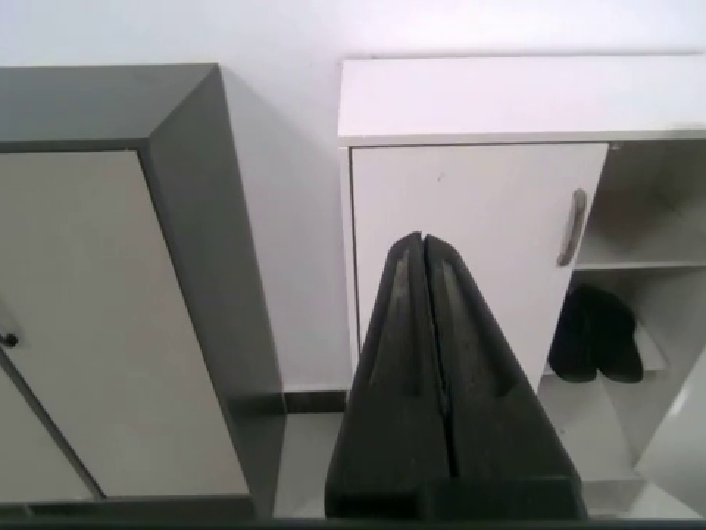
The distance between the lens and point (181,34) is 26.0 inches.
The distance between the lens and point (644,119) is 17.9 inches.
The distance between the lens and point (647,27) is 24.9 inches.
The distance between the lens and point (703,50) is 25.3 inches.
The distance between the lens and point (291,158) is 29.9 inches.
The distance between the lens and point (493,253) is 20.3 inches.
